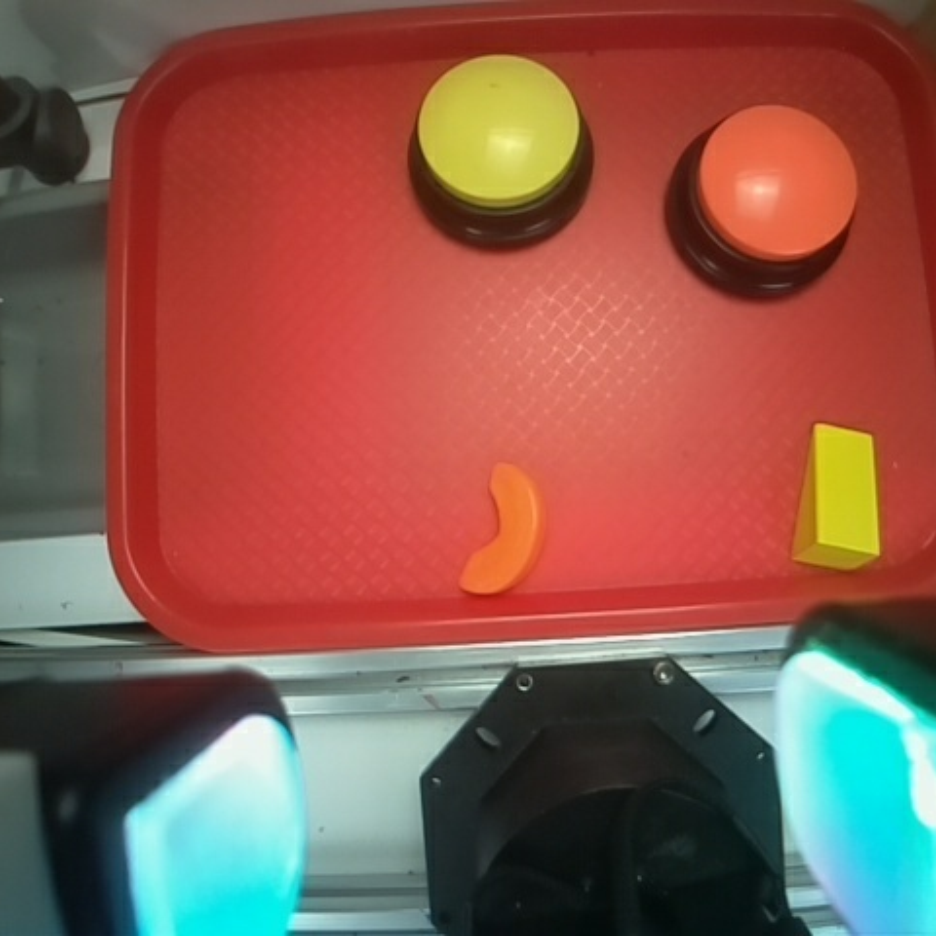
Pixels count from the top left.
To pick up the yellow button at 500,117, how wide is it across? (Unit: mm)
Something like 69 mm.

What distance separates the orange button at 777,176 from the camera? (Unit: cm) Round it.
It's 27 cm away.

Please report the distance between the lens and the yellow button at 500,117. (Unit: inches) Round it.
11 in.

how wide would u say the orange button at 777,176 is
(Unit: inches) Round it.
Best guess: 3 in.

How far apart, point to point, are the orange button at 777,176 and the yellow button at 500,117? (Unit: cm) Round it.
It's about 12 cm.

